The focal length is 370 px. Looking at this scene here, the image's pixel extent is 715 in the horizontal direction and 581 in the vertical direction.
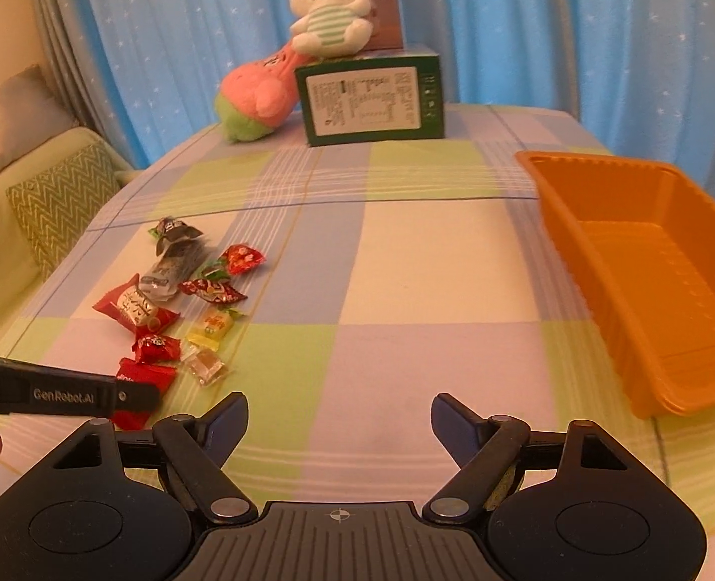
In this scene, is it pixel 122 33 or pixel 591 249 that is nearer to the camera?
pixel 591 249

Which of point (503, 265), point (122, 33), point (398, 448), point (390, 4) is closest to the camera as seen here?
point (398, 448)

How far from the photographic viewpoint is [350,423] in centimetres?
20.9

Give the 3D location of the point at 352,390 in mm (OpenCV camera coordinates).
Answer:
(-3, 61, 227)

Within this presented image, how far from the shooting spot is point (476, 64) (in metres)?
0.699

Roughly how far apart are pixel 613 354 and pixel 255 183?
0.429m

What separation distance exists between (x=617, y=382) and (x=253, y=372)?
24.6cm

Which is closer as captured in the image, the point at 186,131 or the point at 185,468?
the point at 185,468

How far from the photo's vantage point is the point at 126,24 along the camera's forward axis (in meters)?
0.853

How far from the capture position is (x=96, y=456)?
0.218ft

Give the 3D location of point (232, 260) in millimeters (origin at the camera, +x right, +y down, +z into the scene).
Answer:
(-108, -27, 315)

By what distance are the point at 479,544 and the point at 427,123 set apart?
534 millimetres

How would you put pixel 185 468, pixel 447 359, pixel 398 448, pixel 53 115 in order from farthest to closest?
pixel 53 115 → pixel 447 359 → pixel 398 448 → pixel 185 468

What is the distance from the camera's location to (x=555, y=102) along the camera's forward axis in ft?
2.100

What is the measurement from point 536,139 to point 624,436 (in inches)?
18.41

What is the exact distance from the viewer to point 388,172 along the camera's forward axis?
43.6 cm

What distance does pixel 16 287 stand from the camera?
0.895m

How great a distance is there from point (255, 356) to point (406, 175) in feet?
0.920

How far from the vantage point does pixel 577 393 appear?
20.0 centimetres

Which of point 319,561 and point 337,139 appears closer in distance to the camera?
point 319,561

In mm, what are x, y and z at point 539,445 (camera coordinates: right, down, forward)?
(45, 37, 78)

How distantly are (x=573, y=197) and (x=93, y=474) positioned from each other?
0.395 meters

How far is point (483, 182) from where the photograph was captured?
15.75 inches
